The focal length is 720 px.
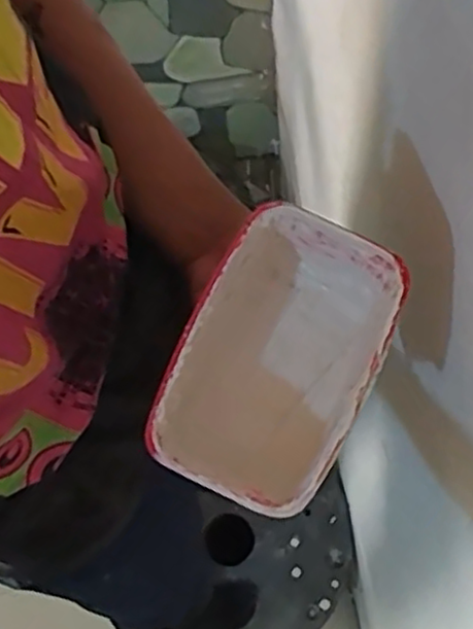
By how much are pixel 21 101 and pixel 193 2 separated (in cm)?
95.0

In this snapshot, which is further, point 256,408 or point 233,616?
point 233,616

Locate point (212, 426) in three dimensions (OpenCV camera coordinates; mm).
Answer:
(-14, 69, 441)

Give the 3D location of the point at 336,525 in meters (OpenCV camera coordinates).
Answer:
(0.208, 0.440, 1.463)

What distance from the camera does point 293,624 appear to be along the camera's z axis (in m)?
1.405

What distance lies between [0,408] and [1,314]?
0.063 meters

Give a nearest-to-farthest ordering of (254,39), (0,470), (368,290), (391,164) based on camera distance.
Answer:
1. (0,470)
2. (368,290)
3. (391,164)
4. (254,39)

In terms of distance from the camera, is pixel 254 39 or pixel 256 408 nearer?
pixel 256 408

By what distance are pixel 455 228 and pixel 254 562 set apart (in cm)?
116.1

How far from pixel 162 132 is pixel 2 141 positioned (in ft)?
0.626

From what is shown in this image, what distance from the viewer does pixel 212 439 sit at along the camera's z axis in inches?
17.21

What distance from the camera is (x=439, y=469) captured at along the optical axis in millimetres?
567

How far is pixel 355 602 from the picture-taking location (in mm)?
1718

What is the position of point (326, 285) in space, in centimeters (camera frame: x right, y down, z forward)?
(5.8, -1.8, 46.5)

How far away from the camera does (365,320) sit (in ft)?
1.492

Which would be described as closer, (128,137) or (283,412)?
(283,412)

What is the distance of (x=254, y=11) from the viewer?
1.232m

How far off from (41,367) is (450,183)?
0.818 feet

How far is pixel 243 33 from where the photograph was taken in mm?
1278

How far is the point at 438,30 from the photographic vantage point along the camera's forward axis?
39.2 centimetres

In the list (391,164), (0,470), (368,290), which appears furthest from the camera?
(391,164)

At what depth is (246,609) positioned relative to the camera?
1.398 meters

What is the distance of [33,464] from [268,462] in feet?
0.452
